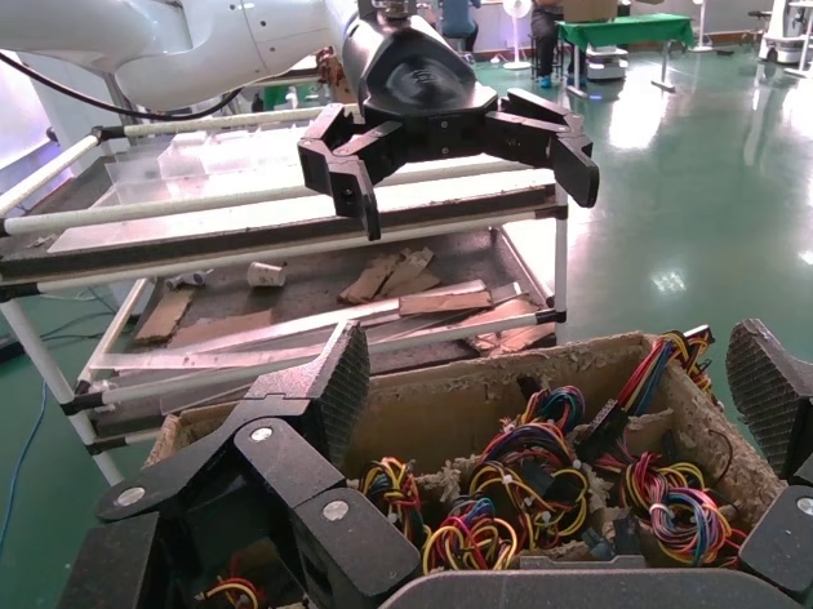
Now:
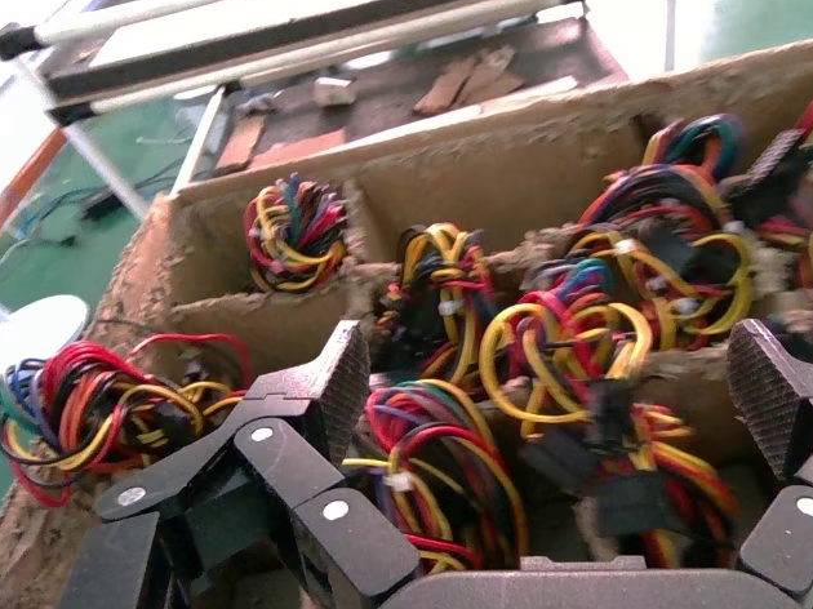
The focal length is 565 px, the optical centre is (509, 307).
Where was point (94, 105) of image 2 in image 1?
[41, 285]
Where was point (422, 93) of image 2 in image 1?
[348, 283]
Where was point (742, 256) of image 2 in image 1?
[584, 482]
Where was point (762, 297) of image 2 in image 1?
[594, 511]
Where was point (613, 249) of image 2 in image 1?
[502, 478]
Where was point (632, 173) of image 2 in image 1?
[516, 424]
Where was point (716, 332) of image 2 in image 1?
[568, 534]
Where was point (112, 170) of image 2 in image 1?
[36, 341]
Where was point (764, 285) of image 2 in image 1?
[596, 503]
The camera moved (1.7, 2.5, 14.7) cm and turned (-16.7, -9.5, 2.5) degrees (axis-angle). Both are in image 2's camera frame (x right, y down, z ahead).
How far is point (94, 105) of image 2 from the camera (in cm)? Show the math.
Same point in image 1: (41, 285)
Lens distortion: small
Without the rotation = (41, 285) rotated by (16.7, 9.5, -2.5) degrees = (160, 143)
Disparity in x = 160 - 94 = 66 px
Pixels from centre = 160 - 509 = -349 px
Depth = (focal length * move right - pixels from centre * move ahead) / disparity = (565 * 1.7 - (-349) * 14.7) / 66 = (960.5 - (-5130.3)) / 66 = 6090.8 / 66 = 92.3 cm
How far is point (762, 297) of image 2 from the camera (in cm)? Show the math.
Same point in image 1: (594, 511)
Lens distortion: small
Without the rotation = (594, 511) rotated by (16.7, 9.5, -2.5) degrees = (691, 336)
Disparity in x = 691 - 762 = -71 px
Pixels from centre = 691 - 509 = 182 px
Depth = (focal length * move right - pixels from centre * move ahead) / disparity = (565 * 1.7 - 182 * 14.7) / (-71) = (960.5 - 2675.4) / (-71) = -1714.9 / (-71) = 24.2 cm
